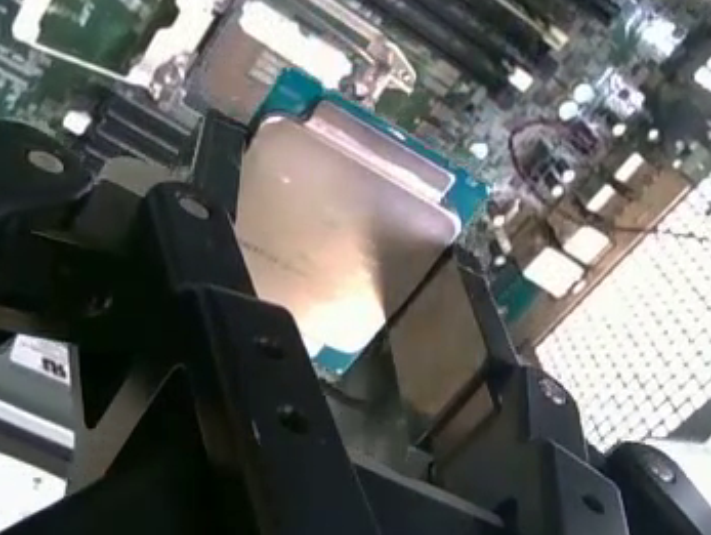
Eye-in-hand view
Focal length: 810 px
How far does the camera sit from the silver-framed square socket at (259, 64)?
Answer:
Estimated at 13.1 inches.
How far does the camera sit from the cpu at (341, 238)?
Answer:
Estimated at 5.6 inches.
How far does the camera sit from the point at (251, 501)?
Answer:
Estimated at 2.7 inches.
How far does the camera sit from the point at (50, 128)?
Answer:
Estimated at 13.4 inches.
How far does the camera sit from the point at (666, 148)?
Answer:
Estimated at 14.0 inches.
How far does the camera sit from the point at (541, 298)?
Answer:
Estimated at 15.2 inches.
